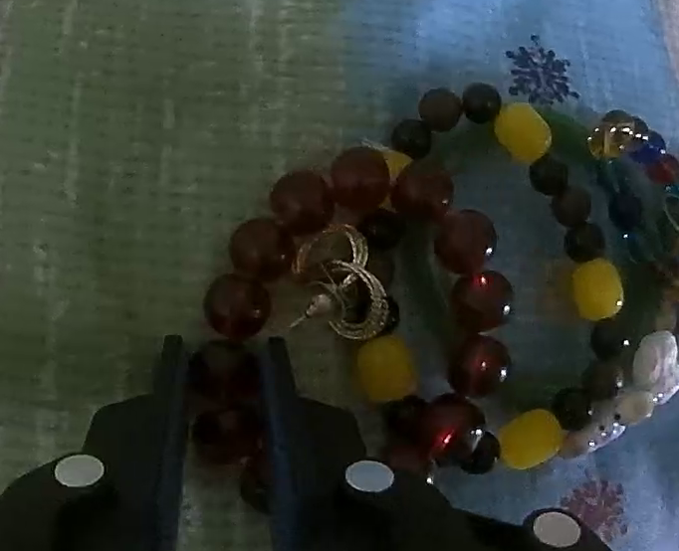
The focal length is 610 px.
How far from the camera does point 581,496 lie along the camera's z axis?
0.136 metres

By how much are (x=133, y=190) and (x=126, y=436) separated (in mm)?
57

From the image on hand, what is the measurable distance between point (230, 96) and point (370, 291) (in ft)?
0.174

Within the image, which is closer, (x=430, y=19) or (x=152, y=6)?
(x=152, y=6)

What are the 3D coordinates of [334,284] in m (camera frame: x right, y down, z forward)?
(-0.001, 0.002, 0.125)

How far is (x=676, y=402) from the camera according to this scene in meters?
0.149

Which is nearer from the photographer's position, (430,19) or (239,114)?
(239,114)

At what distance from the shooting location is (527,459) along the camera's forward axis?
4.94 inches

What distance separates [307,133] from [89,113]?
4.9 centimetres

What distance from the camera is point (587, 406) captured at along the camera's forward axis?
12.7cm

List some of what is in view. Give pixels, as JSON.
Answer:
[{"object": "red bracelet", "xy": [361, 292]}]

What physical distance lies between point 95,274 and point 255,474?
50mm

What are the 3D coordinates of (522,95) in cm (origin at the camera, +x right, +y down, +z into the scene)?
(5.1, -4.7, 15.5)

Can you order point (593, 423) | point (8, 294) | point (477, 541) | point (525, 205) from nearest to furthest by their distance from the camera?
point (477, 541)
point (8, 294)
point (593, 423)
point (525, 205)

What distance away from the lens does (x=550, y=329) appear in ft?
0.471

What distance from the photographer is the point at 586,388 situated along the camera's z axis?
0.129 m

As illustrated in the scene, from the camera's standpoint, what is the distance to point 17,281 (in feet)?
0.347

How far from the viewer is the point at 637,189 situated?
0.145 m
